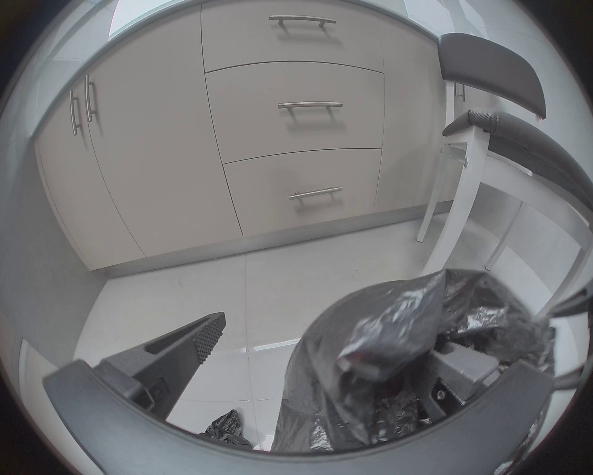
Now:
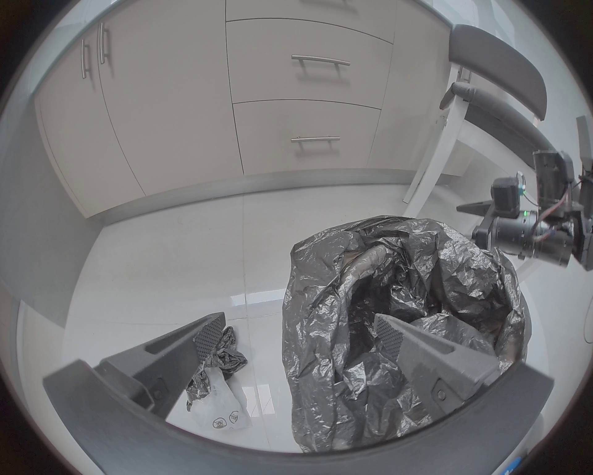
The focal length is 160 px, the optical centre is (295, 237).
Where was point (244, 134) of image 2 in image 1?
[239, 195]
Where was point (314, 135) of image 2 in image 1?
[313, 188]
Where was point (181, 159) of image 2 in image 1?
[176, 224]
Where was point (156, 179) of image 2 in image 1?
[154, 242]
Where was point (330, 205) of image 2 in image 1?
[339, 259]
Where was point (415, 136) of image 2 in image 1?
[420, 169]
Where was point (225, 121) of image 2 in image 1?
[217, 183]
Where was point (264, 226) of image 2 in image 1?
[268, 292]
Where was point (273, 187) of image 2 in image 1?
[276, 244]
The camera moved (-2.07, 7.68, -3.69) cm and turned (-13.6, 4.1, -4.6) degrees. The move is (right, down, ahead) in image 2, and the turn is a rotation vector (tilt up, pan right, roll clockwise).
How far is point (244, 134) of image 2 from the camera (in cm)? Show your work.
Same point in image 1: (239, 195)
Lens distortion: too large to triangulate
Depth ≈ 39.2 cm
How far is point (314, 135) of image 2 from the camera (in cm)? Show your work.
Same point in image 1: (313, 188)
Lens distortion: too large to triangulate
Depth ≈ 43.7 cm
